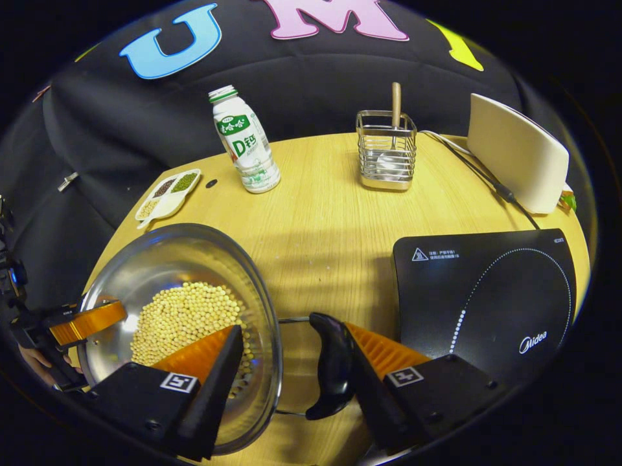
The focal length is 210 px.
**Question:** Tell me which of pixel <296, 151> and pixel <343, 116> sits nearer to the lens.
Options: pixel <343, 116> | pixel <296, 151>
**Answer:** pixel <296, 151>

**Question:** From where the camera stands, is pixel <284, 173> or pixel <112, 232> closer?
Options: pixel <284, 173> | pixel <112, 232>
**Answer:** pixel <284, 173>

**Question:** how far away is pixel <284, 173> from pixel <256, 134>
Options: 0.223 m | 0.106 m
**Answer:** 0.106 m

